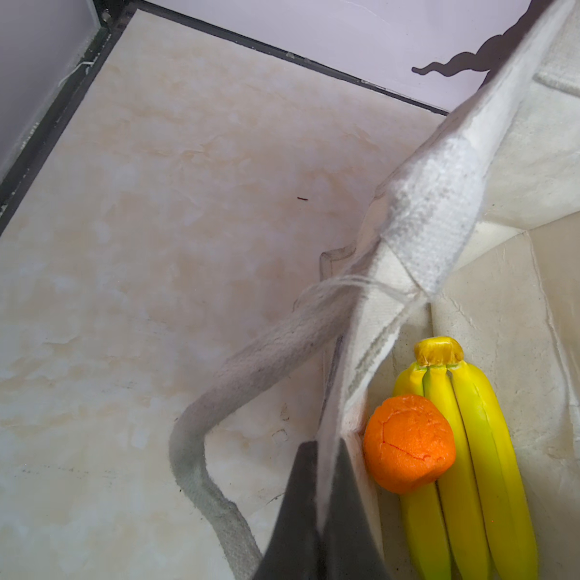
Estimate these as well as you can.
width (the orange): 2.8 inches.
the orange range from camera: 10.0 inches.
